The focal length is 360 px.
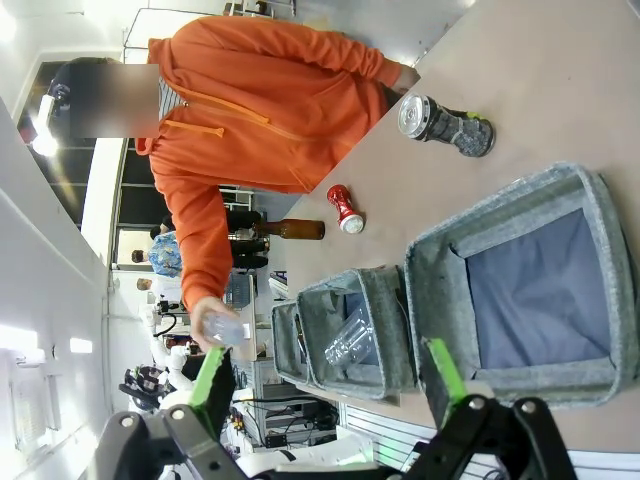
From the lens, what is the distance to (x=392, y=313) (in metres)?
0.558

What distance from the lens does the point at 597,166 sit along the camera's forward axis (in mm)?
298

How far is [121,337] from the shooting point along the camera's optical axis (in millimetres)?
4998

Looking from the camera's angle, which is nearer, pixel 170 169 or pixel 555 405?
pixel 555 405

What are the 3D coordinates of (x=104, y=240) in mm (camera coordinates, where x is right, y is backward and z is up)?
(-3577, -5247, 122)

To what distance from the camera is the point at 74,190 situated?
16.133ft

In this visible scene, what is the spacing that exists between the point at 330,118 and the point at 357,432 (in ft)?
2.986

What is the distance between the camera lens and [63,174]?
15.864ft

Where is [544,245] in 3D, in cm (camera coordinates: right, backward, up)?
(25.9, -36.2, 0.3)

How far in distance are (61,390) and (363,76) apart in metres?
3.748

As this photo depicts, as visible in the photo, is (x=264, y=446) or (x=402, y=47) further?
(x=264, y=446)

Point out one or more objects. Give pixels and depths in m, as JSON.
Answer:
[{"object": "black-blue can", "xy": [446, 123], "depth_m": 0.410}]

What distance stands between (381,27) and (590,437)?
105.45 inches

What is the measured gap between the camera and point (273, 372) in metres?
2.488

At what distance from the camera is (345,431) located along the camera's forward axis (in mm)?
1085

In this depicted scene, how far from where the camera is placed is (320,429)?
2476 mm

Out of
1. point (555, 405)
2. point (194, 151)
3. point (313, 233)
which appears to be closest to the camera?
point (555, 405)

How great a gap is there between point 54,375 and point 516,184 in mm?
3776
